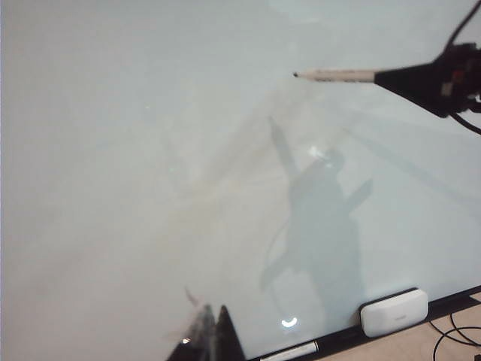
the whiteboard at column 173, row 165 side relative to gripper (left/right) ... Left
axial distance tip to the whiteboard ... 372 millimetres
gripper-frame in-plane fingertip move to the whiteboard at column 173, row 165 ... 100 millimetres to the left, then 137 millimetres down
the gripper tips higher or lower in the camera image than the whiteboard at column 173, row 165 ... Lower
